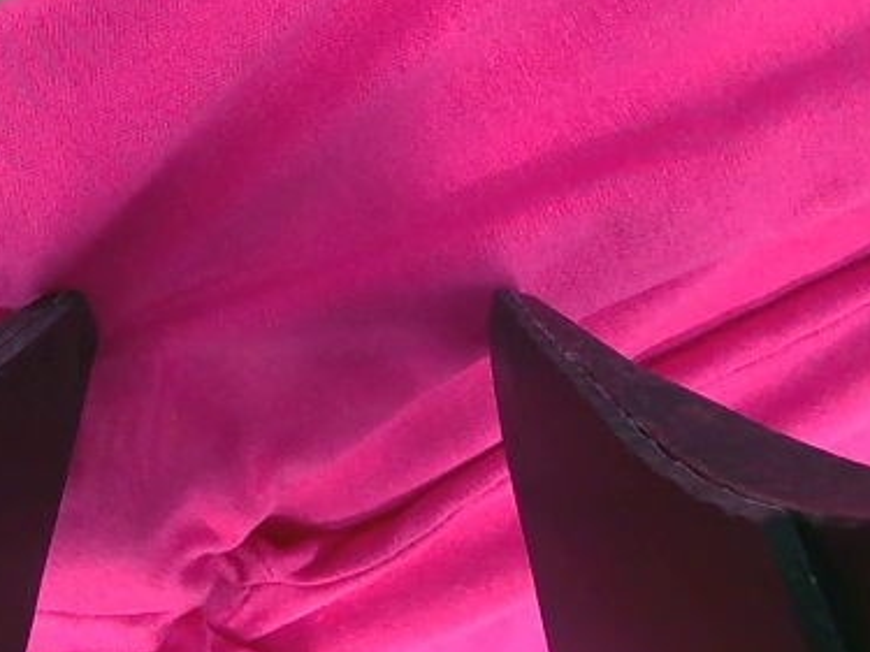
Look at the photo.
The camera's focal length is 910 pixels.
fingertips—the red cloth @ <655, 24> distance? Reply in plain English.

Approximately 7.2 centimeters.

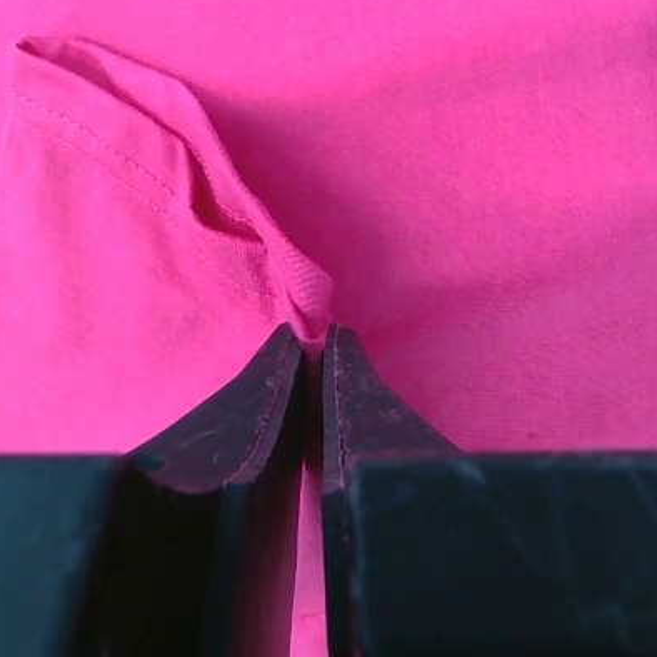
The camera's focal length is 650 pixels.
fingertips—the cloth @ <522, 119> distance? Reply in plain English.

Approximately 6.8 centimeters.

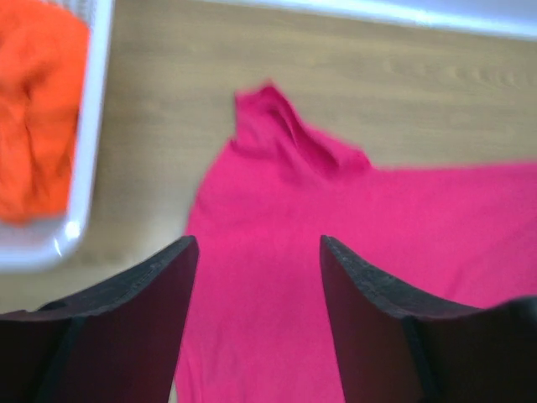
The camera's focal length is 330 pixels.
fingertips—the cloth @ <451, 231> distance? Reply in plain English.

Approximately 32.3 centimeters.

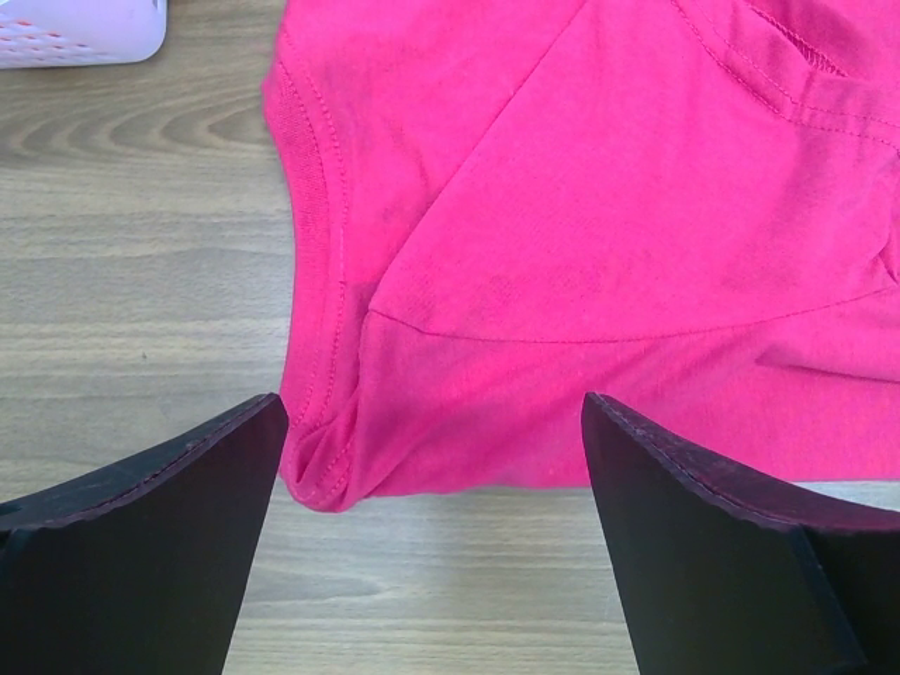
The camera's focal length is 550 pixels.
fingertips—the red cloth @ <560, 200> distance? Reply in plain English.

Approximately 12.7 centimeters.

